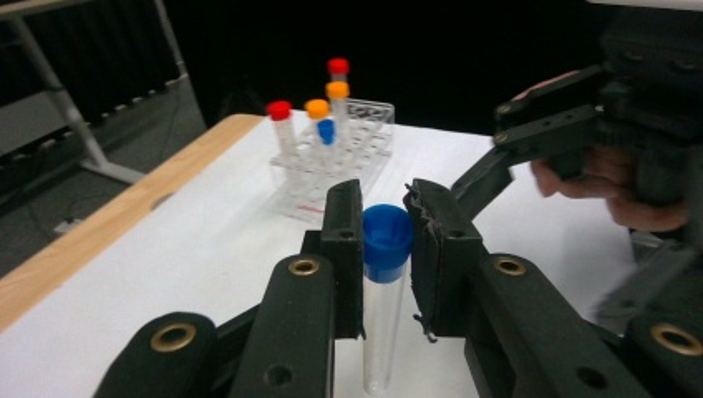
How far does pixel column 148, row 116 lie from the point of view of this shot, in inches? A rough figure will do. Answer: 80 in.
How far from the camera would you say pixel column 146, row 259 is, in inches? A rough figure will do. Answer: 14 in.
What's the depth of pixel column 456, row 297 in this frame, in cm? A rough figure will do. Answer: 8 cm.
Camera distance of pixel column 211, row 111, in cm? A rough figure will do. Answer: 148 cm.
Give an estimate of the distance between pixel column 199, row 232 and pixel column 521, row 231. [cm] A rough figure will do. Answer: 34 cm.
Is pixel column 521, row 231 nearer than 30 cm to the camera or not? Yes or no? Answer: No.
